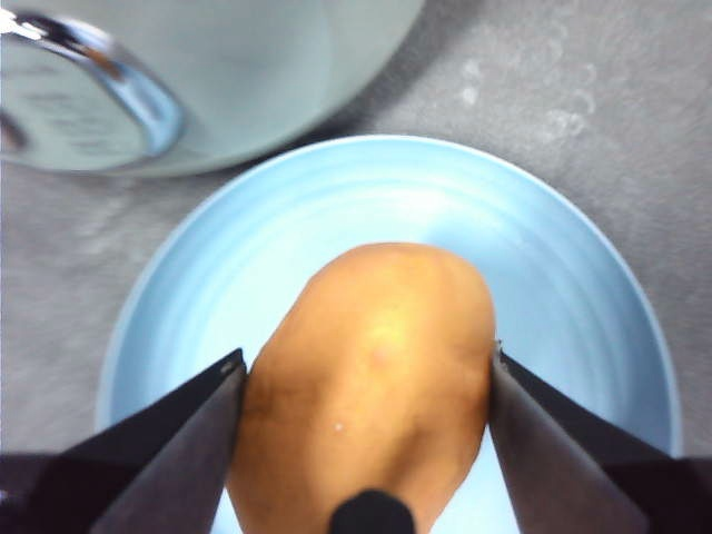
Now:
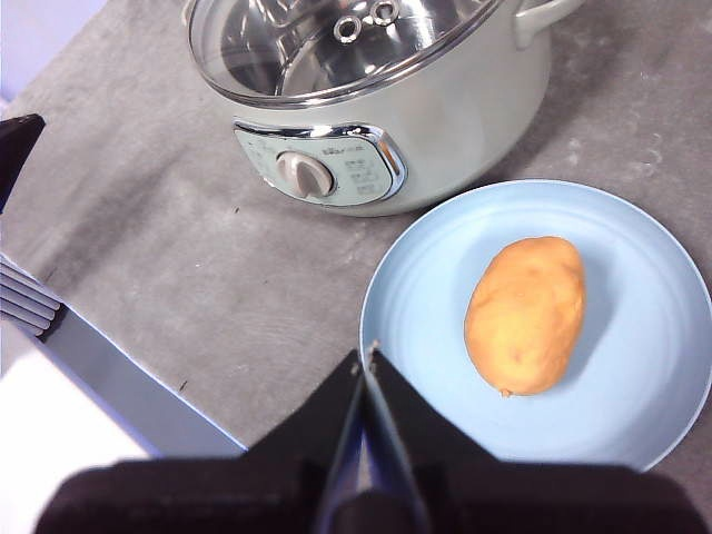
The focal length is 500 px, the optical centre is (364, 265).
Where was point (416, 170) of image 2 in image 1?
[199, 113]
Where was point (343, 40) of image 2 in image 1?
out of view
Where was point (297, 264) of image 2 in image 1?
[6, 252]
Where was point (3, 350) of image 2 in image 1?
out of view
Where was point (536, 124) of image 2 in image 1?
[416, 26]
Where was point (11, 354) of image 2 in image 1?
out of view
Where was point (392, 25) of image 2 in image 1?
out of view
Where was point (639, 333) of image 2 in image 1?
hidden
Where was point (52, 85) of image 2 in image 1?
out of view
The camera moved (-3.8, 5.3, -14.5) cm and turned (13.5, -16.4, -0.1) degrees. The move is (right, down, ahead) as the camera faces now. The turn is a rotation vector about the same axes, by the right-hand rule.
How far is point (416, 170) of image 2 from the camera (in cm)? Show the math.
In image 1: (199, 113)
Lens distortion: small
Without the rotation = (199, 113) rotated by (-13.5, 16.4, 0.1) degrees = (352, 240)
Parallax in y = 240 − 170 = 70 px
Pixels from centre = 240 − 265 = -25 px
Depth = (focal length × move down − pixels from centre × move ahead) ÷ parallax = (500 × 5.3 − (-25) × (-14.5)) ÷ 70 = (2650 − 362.5) ÷ 70 = 2287.5 ÷ 70 = 32.7 cm
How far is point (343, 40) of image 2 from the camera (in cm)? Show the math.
In image 1: out of view, so can't triangulate
Depth ≈ 44.7 cm
